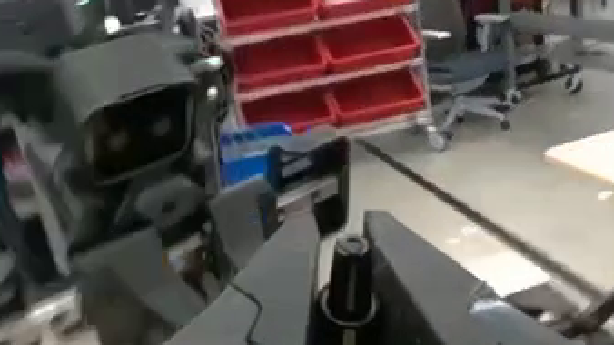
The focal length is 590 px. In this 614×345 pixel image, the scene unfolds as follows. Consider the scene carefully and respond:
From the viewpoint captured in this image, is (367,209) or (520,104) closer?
(367,209)

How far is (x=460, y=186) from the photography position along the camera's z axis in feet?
10.178

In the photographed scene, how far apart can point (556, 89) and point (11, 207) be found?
3675mm

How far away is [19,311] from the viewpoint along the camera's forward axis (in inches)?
8.35

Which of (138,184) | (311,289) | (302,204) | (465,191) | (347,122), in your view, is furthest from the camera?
(347,122)

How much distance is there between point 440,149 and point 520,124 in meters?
0.585

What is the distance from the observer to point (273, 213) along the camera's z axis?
0.239m

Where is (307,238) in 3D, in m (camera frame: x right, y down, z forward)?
(0.000, 0.010, 0.092)

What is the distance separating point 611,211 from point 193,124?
8.951 feet

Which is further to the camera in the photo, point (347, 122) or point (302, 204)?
point (347, 122)

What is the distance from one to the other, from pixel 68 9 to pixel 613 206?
9.200ft

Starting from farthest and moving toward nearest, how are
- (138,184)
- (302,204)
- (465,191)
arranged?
1. (465,191)
2. (302,204)
3. (138,184)

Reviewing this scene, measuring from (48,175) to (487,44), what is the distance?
4.046m

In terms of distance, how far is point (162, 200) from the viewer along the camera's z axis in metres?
0.229

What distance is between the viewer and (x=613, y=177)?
4.059 feet

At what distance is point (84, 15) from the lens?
0.251 meters

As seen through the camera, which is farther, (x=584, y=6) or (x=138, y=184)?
(x=584, y=6)

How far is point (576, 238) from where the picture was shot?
2.448 m

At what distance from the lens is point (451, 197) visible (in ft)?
9.849

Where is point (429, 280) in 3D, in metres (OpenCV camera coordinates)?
(0.016, 0.014, 0.078)

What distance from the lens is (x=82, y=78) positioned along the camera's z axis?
0.682 feet

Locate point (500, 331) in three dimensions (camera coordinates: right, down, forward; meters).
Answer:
(0.021, 0.017, 0.066)

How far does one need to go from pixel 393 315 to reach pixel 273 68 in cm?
340.8
